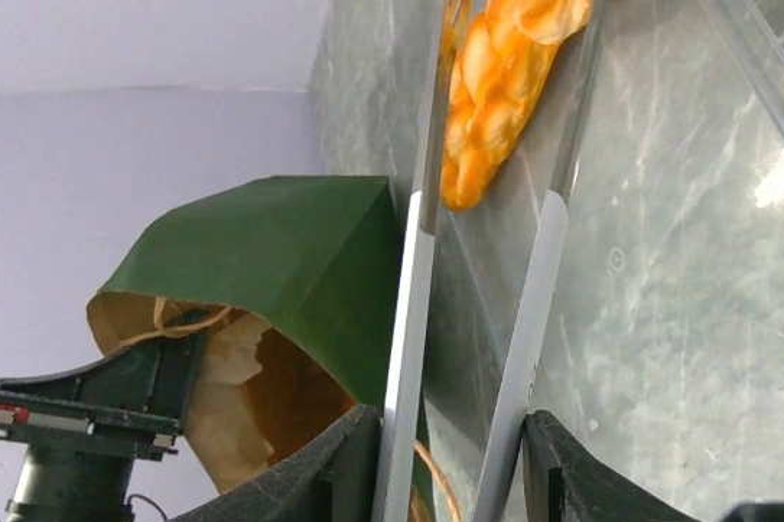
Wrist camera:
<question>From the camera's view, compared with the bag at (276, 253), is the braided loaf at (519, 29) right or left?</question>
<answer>right</answer>
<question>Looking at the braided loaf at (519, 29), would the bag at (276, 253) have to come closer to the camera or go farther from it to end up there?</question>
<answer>closer</answer>
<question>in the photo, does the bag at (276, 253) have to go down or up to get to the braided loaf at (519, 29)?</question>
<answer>up</answer>
